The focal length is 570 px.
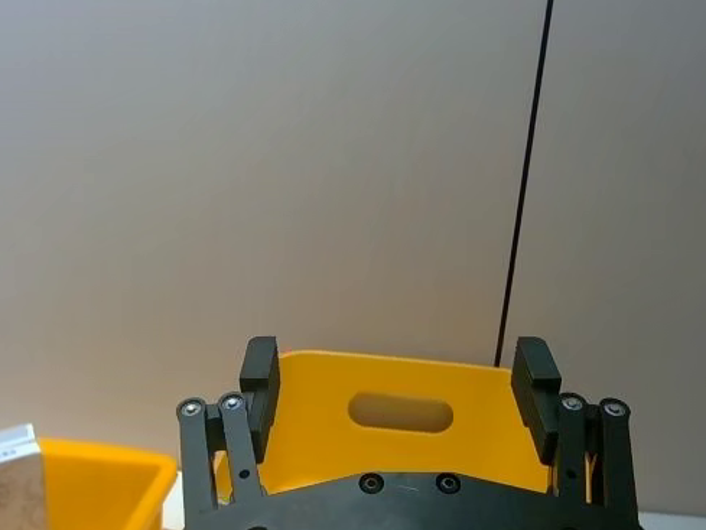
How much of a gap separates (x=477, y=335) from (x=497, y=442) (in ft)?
0.274

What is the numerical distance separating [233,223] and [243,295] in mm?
56

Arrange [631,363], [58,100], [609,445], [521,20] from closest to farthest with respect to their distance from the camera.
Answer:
[609,445]
[521,20]
[58,100]
[631,363]

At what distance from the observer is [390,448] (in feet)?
1.452

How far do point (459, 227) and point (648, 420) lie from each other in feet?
0.717

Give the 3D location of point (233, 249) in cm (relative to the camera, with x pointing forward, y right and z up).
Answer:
(42.0, -8.8, 1.2)

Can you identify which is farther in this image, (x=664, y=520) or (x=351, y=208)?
(x=664, y=520)

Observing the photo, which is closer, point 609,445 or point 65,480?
point 609,445

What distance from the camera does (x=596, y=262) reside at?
408 millimetres

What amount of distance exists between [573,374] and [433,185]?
0.183m

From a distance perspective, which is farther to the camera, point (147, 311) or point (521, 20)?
point (147, 311)

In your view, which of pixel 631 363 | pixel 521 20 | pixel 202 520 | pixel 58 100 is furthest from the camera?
pixel 631 363

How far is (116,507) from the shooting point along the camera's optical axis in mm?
374

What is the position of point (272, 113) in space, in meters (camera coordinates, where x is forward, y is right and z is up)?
(0.391, -0.056, 0.105)

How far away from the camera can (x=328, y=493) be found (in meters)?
0.121

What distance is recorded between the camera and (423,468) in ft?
1.461

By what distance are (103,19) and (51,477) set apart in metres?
0.305

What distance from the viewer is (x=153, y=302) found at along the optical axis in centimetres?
43.5

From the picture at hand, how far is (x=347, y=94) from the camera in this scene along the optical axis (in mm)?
384

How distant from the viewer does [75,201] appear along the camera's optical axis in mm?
416

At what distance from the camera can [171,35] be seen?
37.9 centimetres

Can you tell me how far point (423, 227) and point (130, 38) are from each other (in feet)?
0.790

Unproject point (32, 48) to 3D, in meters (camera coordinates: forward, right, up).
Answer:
(0.386, -0.221, 0.150)
